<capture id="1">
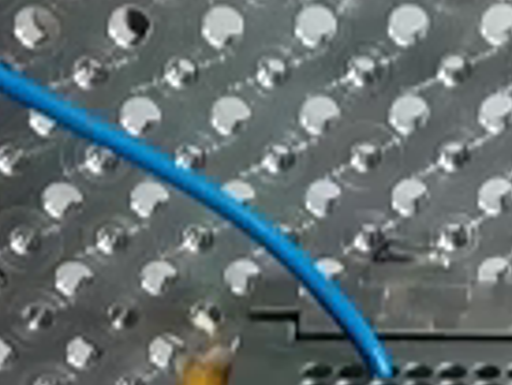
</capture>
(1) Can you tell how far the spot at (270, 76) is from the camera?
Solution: 9.9 inches
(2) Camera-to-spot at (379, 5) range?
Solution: 9.5 inches
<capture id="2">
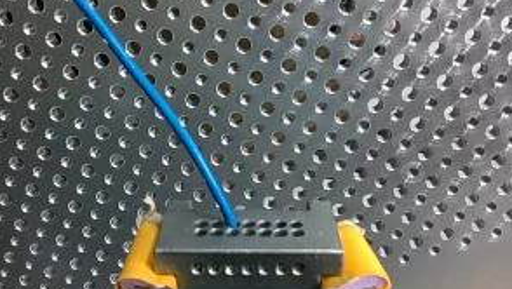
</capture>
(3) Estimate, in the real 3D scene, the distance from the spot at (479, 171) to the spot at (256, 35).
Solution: 6.3 inches
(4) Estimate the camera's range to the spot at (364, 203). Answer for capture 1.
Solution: 10.2 inches
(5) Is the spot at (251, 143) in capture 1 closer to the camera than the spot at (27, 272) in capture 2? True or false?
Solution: true
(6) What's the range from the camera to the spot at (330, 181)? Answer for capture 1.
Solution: 10.2 inches
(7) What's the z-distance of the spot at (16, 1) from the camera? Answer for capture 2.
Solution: 11.4 inches
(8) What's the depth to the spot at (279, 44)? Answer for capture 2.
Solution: 11.8 inches
